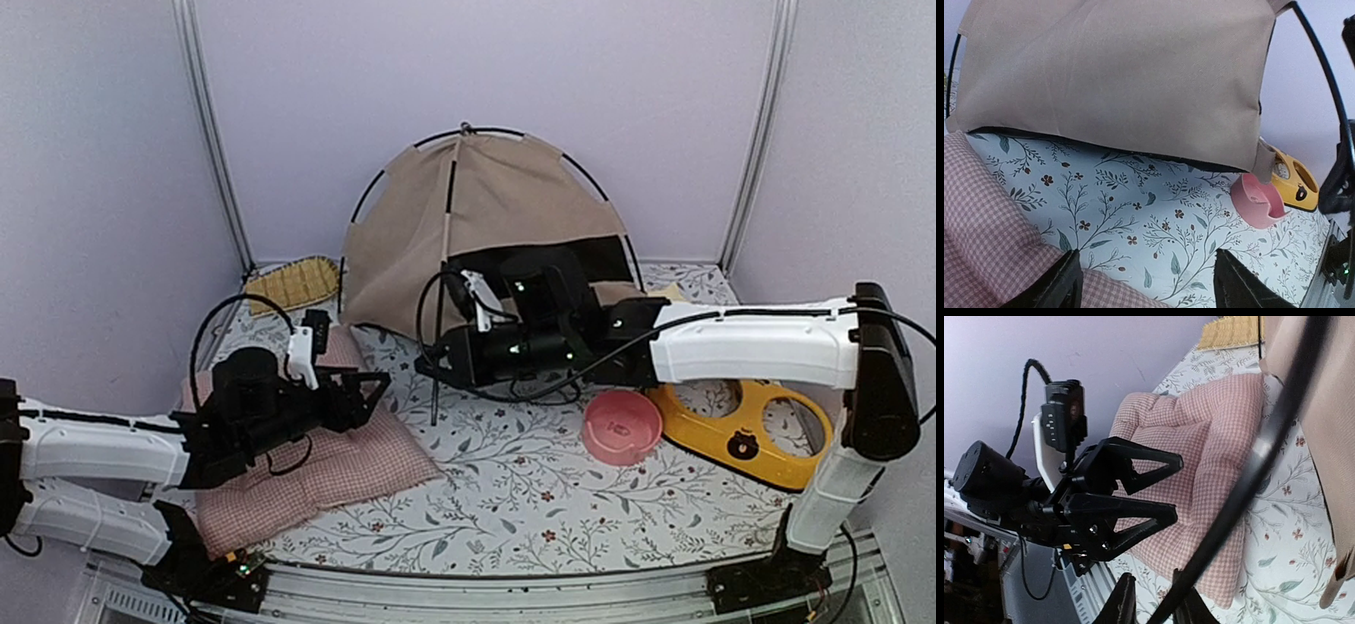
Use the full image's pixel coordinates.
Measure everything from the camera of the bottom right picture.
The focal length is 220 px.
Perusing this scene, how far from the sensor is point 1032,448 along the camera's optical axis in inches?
21.60

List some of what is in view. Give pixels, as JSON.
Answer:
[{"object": "black pole", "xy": [1252, 476]}]

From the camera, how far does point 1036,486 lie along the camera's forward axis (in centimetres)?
20.7

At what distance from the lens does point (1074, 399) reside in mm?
154

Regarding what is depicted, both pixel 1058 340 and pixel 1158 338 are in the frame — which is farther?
pixel 1158 338

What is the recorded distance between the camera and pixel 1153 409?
16.54 inches

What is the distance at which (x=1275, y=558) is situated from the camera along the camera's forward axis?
231mm

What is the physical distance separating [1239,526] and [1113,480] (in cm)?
15.8

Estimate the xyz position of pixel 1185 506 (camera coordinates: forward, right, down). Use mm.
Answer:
(308, 50, 53)

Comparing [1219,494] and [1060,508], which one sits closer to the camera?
[1060,508]

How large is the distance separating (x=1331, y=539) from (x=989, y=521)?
0.441 metres

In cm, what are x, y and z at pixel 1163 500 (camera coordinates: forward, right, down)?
(32.0, 1.8, 4.7)

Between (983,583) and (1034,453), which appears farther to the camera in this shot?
(983,583)

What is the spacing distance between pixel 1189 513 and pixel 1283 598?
0.176 meters

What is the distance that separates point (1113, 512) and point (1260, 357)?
43.2 centimetres

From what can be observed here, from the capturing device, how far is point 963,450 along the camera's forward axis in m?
0.437

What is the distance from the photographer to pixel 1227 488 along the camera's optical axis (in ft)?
0.855

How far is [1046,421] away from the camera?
14.8cm
